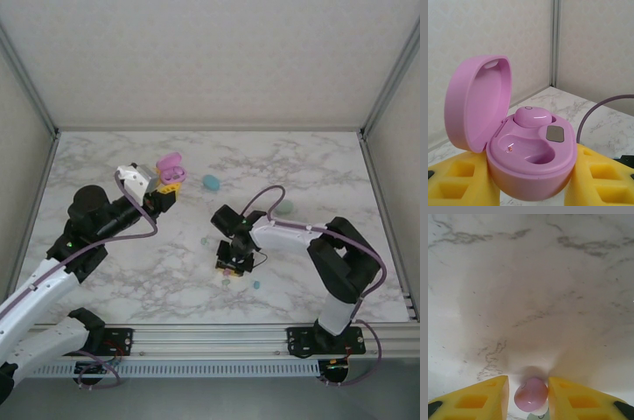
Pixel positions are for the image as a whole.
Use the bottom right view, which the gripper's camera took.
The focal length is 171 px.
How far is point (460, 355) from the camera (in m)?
0.101
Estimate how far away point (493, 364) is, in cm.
9.8
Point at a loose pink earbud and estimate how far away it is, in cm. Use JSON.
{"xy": [531, 393], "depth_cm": 8.7}
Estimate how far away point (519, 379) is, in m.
0.100
